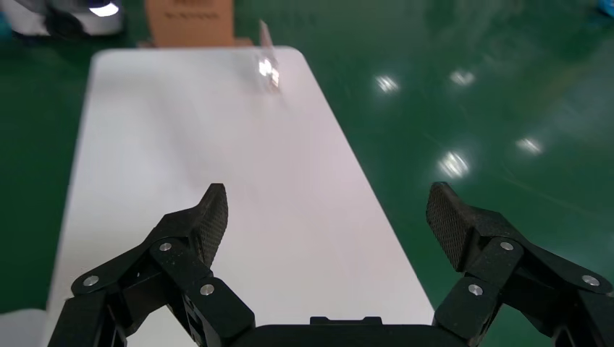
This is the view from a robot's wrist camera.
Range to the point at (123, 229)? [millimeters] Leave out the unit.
361
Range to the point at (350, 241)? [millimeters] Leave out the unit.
374
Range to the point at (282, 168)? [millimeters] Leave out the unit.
436
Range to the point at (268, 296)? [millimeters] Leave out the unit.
330
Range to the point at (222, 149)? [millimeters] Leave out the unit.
448
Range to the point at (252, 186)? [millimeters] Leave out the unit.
414
